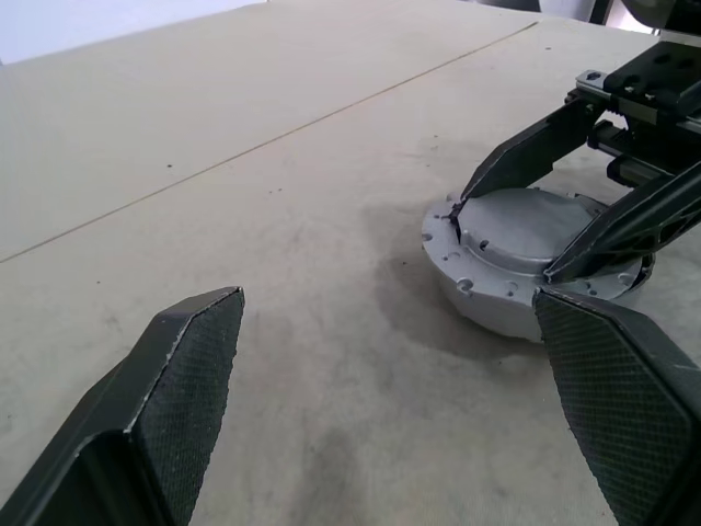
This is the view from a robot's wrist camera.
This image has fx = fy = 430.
Estimate the camera's range to the motor housing at [482, 300]. Tell me briefly. The camera is 17.4 cm from the motor housing at [482, 300].
If I'm looking through this camera, how far away is the spot at [186, 328]? Tell me briefly. The spot at [186, 328] sits about 7.2 cm away.
Depth estimate for the spot at [388, 232], please. Tell me briefly. Its depth is about 25.4 cm.
Is the spot at [328, 480] at less than 10 cm from the camera? nope
Between the motor housing at [482, 300] and the spot at [402, 159], what's the distance? Tell me briefly. Around 16.8 cm, point to point.
